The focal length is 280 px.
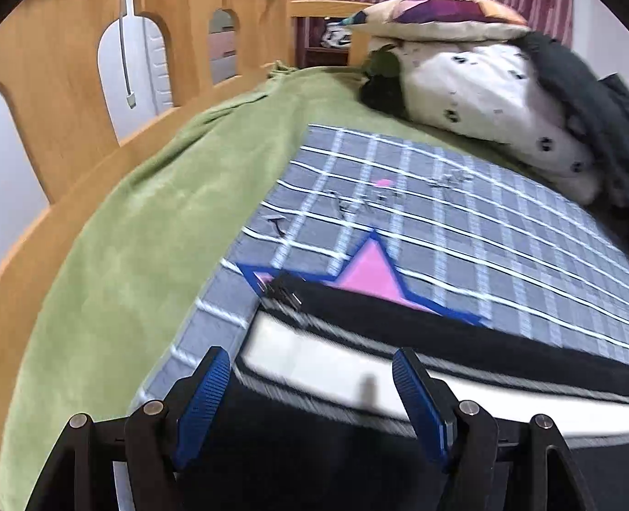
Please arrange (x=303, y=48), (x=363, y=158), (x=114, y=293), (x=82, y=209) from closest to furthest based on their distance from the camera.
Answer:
1. (x=114, y=293)
2. (x=82, y=209)
3. (x=363, y=158)
4. (x=303, y=48)

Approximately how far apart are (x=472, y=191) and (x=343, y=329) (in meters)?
0.26

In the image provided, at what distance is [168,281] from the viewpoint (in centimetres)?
20.0

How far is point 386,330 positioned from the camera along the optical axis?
0.16 metres

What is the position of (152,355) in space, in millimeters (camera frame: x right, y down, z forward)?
(-107, 64, 156)

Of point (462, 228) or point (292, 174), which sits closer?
point (462, 228)

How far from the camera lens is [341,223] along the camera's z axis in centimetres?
25.2

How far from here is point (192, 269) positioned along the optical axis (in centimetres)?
20.9

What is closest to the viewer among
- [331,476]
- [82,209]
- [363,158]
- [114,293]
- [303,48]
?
[331,476]

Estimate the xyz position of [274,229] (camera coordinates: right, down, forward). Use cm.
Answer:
(-3.5, -2.3, 24.2)

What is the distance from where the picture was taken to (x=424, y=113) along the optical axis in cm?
42.8

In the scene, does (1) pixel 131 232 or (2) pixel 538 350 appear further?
(1) pixel 131 232

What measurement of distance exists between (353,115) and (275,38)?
44.2cm

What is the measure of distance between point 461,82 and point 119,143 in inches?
19.35

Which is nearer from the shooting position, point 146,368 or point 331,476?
point 331,476

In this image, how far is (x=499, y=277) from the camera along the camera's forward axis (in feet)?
0.71

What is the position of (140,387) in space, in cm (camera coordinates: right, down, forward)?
(-10.7, 7.9, 13.5)

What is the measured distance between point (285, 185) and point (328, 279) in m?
0.13

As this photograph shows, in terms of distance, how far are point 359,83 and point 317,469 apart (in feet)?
2.45

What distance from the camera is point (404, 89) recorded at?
1.388 feet

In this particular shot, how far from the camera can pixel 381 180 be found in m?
0.31

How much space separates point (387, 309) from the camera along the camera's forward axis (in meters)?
0.17

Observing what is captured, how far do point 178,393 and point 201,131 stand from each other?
391 mm
